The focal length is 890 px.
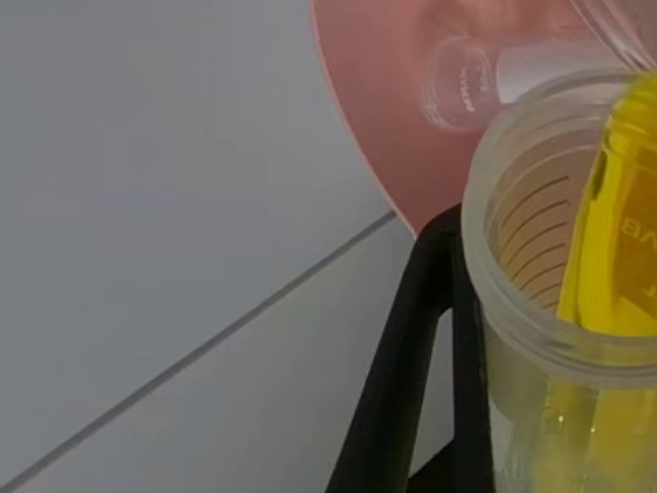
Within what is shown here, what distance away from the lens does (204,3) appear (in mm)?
333

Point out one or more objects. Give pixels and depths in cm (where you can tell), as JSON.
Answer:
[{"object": "clear empty tube", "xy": [485, 71]}, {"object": "pink bowl", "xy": [416, 11], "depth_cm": 28.6}]

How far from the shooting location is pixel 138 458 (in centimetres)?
46.5

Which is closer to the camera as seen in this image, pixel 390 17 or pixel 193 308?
pixel 390 17

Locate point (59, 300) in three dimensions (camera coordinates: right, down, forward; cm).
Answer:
(-10.1, 2.1, 37.1)

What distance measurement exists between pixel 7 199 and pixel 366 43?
13.6 cm

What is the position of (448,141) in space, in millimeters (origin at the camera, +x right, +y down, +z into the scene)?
(42, -36, 306)

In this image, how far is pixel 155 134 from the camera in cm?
35.2

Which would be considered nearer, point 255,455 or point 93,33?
point 93,33

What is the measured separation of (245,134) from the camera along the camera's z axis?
1.250ft

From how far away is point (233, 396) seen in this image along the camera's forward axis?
0.488 metres

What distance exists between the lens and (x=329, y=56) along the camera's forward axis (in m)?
0.286

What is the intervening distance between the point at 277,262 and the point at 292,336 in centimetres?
6.2

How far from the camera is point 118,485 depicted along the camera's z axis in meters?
0.467

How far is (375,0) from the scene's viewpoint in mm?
280

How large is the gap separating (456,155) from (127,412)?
21.7cm

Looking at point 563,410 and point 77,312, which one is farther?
point 77,312

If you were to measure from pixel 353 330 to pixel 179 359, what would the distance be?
0.422 feet
